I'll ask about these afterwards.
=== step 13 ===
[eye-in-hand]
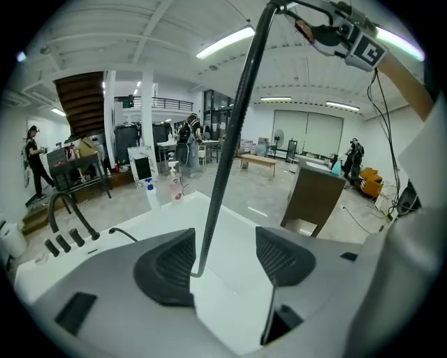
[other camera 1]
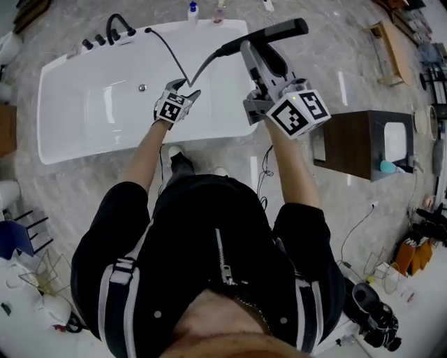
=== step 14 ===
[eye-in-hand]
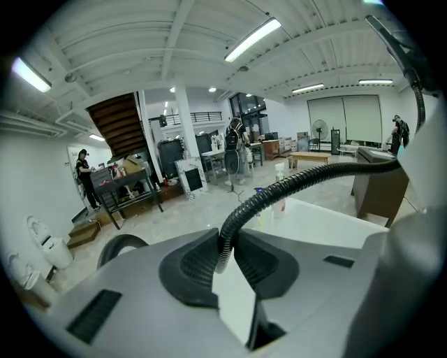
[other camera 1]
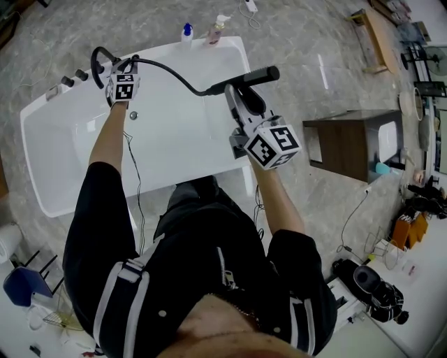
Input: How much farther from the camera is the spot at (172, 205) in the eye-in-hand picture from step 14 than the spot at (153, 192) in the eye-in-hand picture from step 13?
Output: 1.47 m.
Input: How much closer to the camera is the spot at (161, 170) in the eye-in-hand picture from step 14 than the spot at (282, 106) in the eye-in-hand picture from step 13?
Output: 1.86 m.
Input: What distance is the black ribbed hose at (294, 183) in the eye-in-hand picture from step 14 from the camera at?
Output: Roughly 0.07 m.
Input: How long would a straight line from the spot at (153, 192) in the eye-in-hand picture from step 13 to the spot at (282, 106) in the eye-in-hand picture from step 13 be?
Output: Roughly 6.20 m.
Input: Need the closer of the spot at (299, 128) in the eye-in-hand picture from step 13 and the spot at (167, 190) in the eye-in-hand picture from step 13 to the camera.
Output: The spot at (167, 190) in the eye-in-hand picture from step 13.
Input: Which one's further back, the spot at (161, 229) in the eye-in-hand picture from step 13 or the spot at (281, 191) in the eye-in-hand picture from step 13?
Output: The spot at (281, 191) in the eye-in-hand picture from step 13.
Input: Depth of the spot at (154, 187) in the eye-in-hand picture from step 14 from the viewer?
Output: Roughly 2.04 m.
